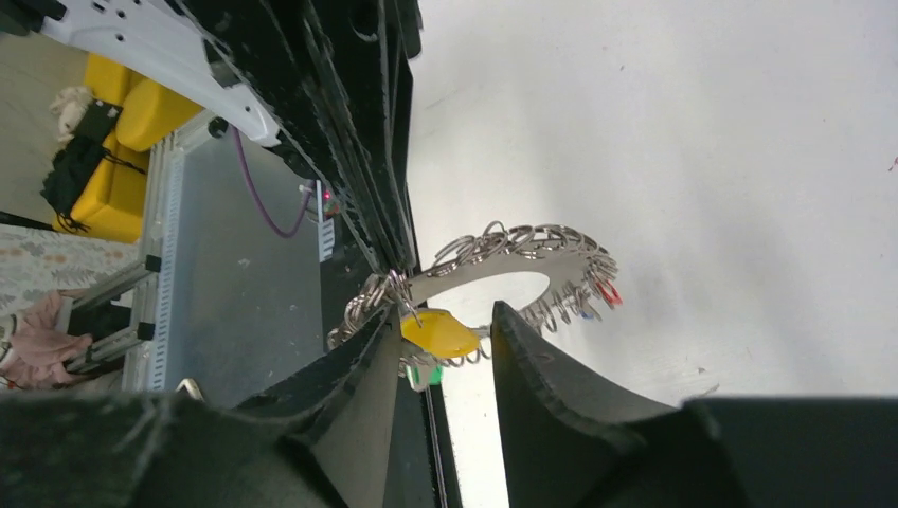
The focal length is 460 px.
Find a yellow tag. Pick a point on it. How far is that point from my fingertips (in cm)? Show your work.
Where the fingertips would meet: at (445, 313), depth ≈ 14.9 cm
Yellow tag: at (441, 336), depth ≈ 19.8 cm
Forward = object depth - fingertip depth = 19.8 - 14.9 = 4.9 cm
Right of the fingertips ≈ -0.2 cm
Down from the fingertips ≈ 1.6 cm
Straight-line distance = √(forward² + right² + down²) = √(4.9² + (-0.2)² + 1.6²) = 5.2 cm
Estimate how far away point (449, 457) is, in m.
0.444
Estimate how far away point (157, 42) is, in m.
0.405
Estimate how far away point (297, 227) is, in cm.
65.0
